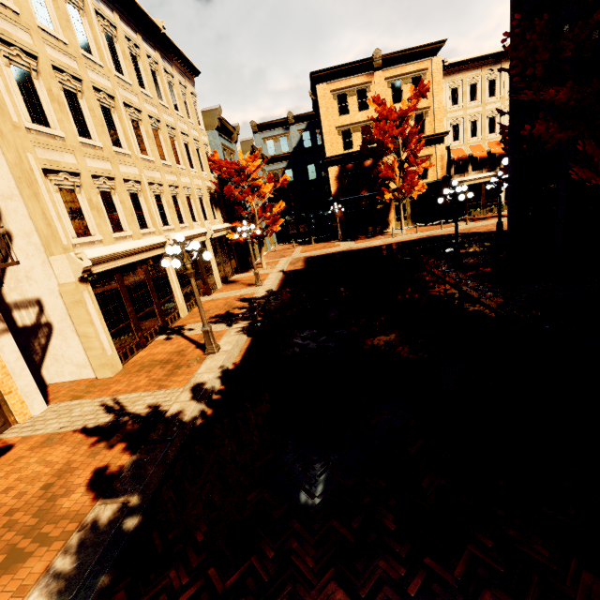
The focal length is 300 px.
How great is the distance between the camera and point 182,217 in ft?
51.0

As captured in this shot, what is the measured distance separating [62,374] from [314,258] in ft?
58.1

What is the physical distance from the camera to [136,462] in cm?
536

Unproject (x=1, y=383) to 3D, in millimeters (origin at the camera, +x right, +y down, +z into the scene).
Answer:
(-7088, 1992, 7121)

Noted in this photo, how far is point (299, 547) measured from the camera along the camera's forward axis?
3656mm

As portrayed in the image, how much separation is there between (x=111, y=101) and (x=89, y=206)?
473 centimetres

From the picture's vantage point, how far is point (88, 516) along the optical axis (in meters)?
4.47

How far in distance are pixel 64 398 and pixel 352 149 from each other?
29139 mm

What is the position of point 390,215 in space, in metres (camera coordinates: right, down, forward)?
(9.08, -8.52, 30.12)

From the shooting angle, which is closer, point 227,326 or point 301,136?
point 227,326

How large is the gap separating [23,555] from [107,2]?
56.8ft

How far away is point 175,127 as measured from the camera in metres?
16.0

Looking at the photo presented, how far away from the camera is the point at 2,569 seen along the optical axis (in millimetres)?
3973

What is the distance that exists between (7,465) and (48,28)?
11758 millimetres

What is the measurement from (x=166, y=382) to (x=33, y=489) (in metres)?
3.27

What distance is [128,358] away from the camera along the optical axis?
1010 centimetres

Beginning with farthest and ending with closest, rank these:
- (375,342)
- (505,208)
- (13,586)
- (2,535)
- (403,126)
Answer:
1. (505,208)
2. (403,126)
3. (375,342)
4. (2,535)
5. (13,586)

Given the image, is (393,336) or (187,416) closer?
(187,416)

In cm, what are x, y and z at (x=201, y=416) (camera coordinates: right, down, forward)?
(-213, 252, 646)

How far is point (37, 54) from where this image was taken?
8.25 meters

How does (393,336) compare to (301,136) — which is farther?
(301,136)

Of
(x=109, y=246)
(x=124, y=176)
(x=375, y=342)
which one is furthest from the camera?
(x=124, y=176)

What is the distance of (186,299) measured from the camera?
14.5 m
